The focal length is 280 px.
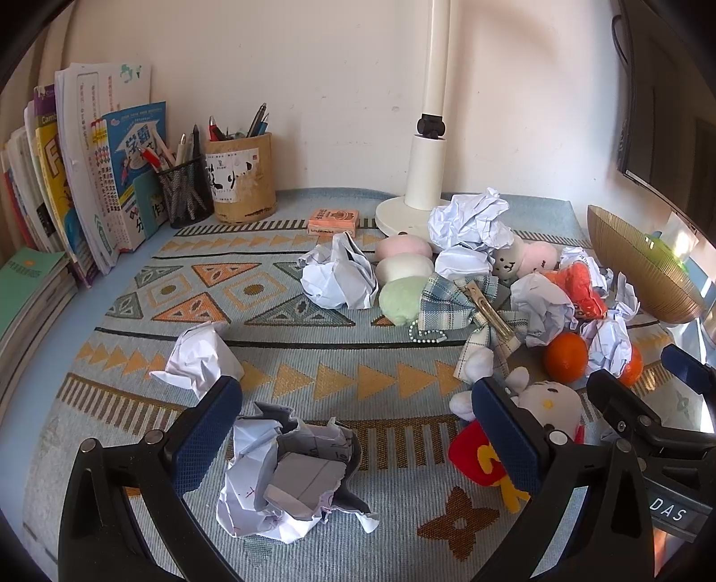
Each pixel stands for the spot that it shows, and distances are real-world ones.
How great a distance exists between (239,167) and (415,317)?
28.2 centimetres

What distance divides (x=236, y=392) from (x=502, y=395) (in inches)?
3.99

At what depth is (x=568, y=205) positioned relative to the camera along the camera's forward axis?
39.8 cm

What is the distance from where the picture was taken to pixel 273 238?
1.041 ft

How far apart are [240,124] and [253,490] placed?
450 millimetres

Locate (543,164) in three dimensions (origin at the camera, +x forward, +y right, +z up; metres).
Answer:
(0.363, 0.338, 0.241)

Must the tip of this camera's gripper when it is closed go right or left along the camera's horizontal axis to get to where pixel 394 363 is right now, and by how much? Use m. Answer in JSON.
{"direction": "right", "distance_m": 0.027}

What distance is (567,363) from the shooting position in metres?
0.146

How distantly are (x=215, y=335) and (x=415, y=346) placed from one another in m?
0.135

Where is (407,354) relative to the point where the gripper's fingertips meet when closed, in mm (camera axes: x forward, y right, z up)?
(58, 37, -4)

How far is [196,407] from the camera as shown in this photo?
0.076m

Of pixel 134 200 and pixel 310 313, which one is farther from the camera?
pixel 134 200

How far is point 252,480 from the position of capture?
7.8 cm

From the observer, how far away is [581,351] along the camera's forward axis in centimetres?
14.5

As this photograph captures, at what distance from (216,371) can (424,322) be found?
134mm

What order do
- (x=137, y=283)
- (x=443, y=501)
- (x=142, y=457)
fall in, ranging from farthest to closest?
(x=137, y=283) > (x=443, y=501) > (x=142, y=457)

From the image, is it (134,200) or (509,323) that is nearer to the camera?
(509,323)

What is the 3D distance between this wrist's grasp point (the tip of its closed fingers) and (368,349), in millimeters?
62

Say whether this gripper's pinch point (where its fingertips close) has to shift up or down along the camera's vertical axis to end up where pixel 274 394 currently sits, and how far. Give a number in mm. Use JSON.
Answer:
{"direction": "down", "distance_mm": 25}

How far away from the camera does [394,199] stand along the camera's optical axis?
0.378 meters

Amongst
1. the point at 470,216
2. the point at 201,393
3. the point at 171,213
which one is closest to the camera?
the point at 201,393

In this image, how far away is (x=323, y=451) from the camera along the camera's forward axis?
0.099m

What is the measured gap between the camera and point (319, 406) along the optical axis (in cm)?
15.6

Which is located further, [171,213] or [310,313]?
[171,213]

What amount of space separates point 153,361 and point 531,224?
538mm

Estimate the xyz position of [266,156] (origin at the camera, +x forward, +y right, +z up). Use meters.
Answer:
(0.317, -0.116, 0.189)

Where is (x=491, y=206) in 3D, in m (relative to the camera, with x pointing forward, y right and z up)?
(0.188, 0.107, 0.073)
